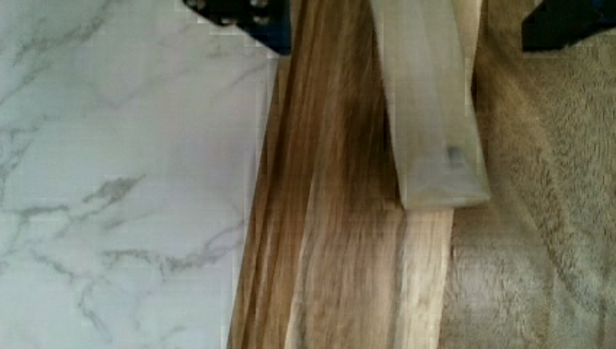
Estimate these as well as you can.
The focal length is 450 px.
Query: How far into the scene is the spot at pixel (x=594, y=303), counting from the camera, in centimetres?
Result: about 17.7 cm
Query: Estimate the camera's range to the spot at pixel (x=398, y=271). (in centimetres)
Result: about 19.6 cm
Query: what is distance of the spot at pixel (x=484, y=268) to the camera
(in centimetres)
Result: about 18.8 cm
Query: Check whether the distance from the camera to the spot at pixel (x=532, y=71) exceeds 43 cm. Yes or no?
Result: no
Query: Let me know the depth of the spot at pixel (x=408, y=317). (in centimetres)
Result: about 19.2 cm
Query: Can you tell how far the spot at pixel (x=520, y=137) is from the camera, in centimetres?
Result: about 19.1 cm
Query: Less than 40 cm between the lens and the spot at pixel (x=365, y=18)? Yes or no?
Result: yes
